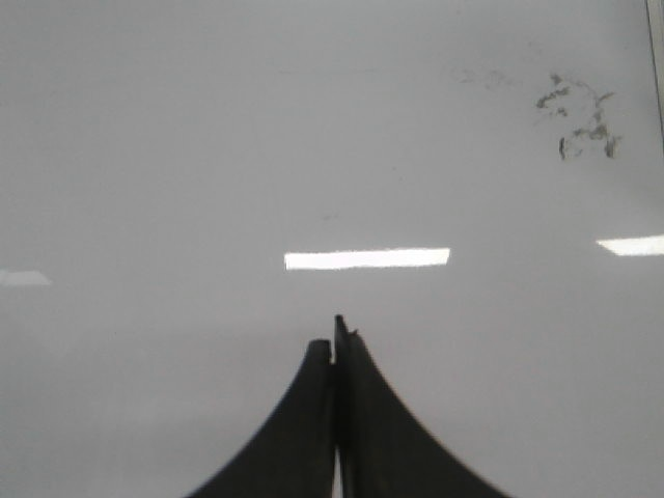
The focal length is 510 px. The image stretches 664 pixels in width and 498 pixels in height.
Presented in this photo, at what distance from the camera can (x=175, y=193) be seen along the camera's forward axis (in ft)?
1.086

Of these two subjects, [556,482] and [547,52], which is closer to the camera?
[556,482]

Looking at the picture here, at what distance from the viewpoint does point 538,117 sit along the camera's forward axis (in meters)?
0.335

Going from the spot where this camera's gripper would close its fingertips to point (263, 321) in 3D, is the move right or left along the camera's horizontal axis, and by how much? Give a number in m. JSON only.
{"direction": "left", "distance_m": 0.045}

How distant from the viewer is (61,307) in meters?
0.325

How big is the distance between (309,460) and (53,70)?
353 millimetres

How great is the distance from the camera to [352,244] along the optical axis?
0.327 m

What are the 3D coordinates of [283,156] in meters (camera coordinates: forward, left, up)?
(0.333, 0.029, 0.053)

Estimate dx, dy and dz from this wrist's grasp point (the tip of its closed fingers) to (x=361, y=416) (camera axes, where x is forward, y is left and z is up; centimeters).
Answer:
(-3.6, -0.2, 0.4)

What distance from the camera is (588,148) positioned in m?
0.333

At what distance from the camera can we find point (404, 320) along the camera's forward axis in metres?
0.323

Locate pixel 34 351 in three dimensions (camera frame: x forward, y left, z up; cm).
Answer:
(32.3, 18.4, -7.1)

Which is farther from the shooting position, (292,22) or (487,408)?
(292,22)

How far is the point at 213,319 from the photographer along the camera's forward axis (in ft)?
1.060

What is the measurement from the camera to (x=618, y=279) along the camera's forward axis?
0.324m

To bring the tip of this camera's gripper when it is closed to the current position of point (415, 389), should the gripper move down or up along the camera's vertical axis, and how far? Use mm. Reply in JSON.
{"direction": "down", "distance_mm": 63}

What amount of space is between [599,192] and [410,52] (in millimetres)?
152

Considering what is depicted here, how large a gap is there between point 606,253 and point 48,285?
1.162 feet

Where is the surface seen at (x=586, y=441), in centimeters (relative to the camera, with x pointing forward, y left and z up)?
(31.5, -15.7, -12.5)

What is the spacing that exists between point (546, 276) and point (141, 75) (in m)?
0.292

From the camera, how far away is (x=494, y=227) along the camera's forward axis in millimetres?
328

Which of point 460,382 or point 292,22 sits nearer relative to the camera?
point 460,382

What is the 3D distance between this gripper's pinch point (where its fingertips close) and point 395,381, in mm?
214

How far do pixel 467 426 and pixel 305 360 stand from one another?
0.251 m

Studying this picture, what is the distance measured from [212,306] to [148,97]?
14.4 cm
